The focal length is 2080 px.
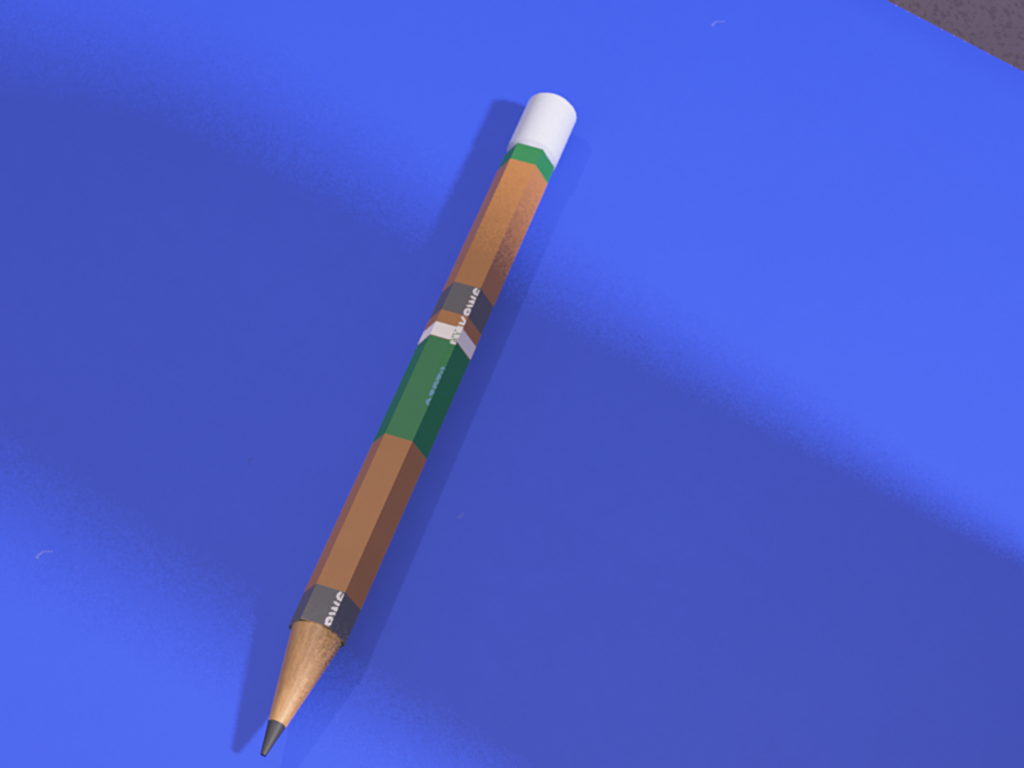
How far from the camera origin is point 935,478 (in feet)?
1.147

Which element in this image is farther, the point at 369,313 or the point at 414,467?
the point at 369,313

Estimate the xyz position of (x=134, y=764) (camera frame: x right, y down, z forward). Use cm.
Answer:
(-5.8, 5.8, 31.8)

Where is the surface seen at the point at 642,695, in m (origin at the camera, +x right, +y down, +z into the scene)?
(0.020, 0.049, 0.326)

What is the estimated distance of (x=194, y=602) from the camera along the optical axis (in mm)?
334

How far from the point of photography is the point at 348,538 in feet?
1.086

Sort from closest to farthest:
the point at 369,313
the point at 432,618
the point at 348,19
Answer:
the point at 432,618, the point at 369,313, the point at 348,19

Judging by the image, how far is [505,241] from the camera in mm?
368

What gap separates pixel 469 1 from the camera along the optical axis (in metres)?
0.414

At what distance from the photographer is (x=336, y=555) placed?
32.9 centimetres

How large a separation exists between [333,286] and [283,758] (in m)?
0.092

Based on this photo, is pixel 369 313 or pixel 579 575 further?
pixel 369 313

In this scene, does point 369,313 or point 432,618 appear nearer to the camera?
point 432,618

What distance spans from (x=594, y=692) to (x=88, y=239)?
0.128 m

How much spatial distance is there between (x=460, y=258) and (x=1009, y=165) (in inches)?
4.20

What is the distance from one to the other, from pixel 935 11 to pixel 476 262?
113 mm

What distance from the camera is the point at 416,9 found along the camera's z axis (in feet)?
1.354

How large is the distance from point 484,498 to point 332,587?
0.034 meters

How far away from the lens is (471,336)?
1.173 feet

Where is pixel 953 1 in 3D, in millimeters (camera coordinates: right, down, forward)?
(86, -74, 404)

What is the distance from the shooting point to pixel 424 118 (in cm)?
39.6

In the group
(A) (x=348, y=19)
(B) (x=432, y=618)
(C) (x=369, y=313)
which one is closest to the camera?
(B) (x=432, y=618)

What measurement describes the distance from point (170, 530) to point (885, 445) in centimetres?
12.1
